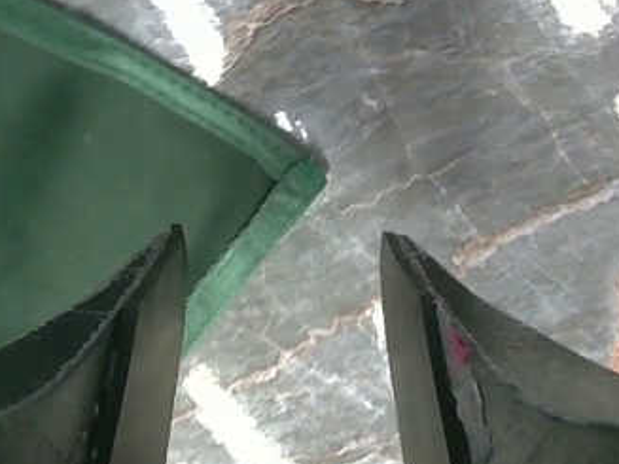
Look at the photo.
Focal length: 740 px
Between point (326, 142) and point (580, 404), what's the distance (centimeters)? Round it. Digits only.
9

the camera and point (580, 404) more than 16 cm apart?
No.

distance from camera to point (534, 114) (centimeters)? Round it. Digits only.
15

